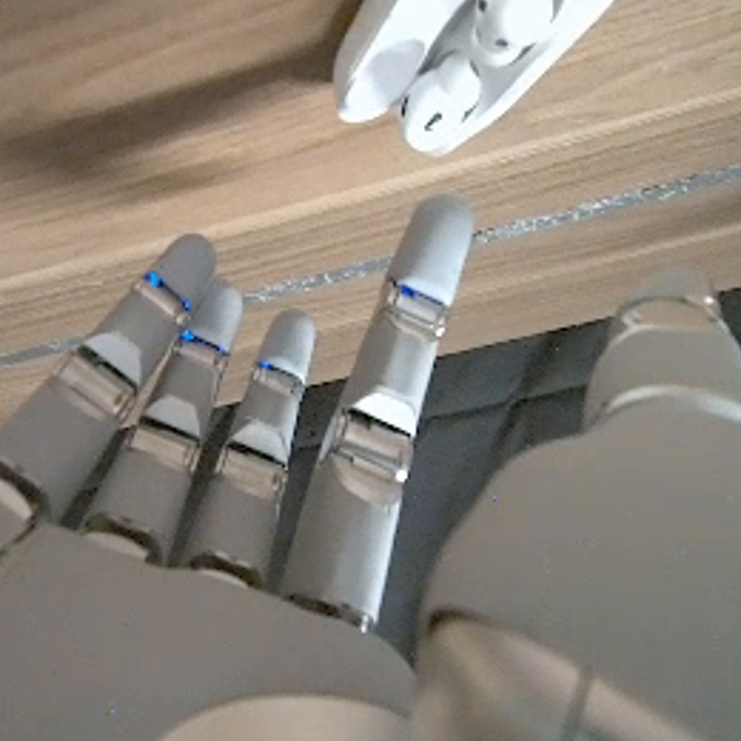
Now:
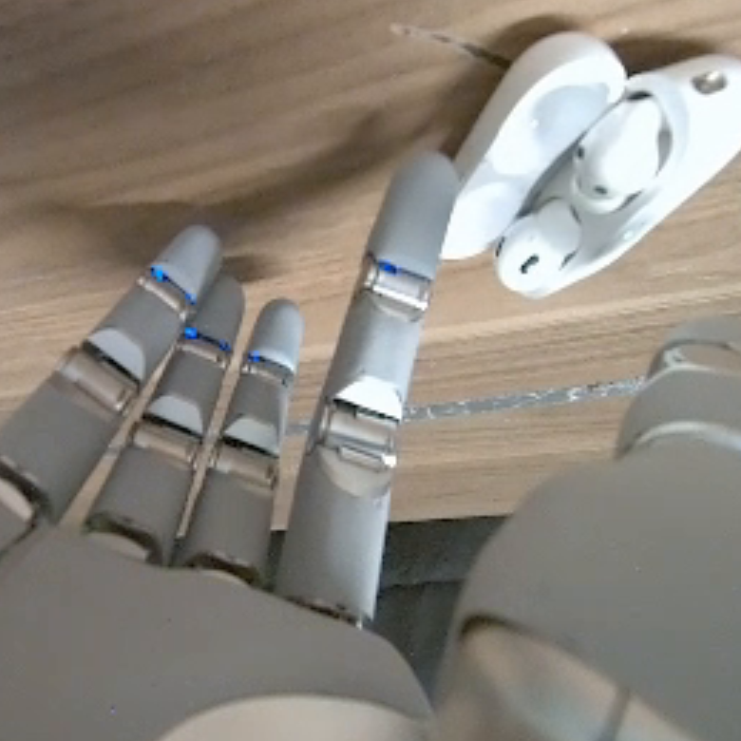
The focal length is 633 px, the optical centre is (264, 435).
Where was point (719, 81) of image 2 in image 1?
out of view
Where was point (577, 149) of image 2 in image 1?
[477, 0]
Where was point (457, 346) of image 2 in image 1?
[355, 208]
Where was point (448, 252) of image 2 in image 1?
[352, 117]
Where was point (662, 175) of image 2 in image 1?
[555, 24]
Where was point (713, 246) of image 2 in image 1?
[584, 88]
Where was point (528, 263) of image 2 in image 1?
[432, 121]
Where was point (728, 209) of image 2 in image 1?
[597, 51]
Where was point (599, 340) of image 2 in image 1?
[483, 189]
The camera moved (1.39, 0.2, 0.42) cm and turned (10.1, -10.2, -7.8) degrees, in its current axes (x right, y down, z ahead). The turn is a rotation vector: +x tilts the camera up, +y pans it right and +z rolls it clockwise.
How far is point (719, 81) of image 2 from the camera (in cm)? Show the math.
Same point in image 1: out of view, so can't triangulate
Depth: about 12.8 cm
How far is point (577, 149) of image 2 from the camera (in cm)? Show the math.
Same point in image 1: (477, 0)
Lens distortion: small, but non-square pixels can throw off triangulation
Depth: about 14.0 cm
